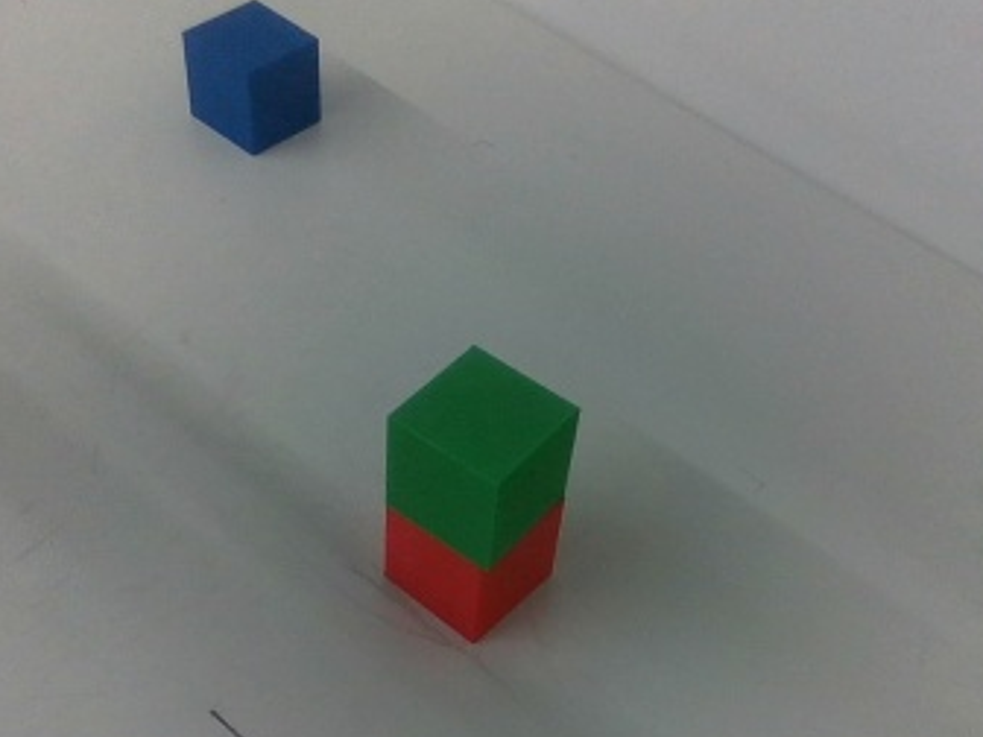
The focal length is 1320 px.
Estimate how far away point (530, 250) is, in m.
0.672
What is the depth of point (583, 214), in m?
0.691
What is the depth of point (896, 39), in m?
0.690
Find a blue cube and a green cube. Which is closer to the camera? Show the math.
Blue cube: pixel (253, 74), depth ≈ 66.9 cm
Green cube: pixel (484, 448), depth ≈ 46.2 cm
Depths: 46.2 < 66.9
Answer: green cube
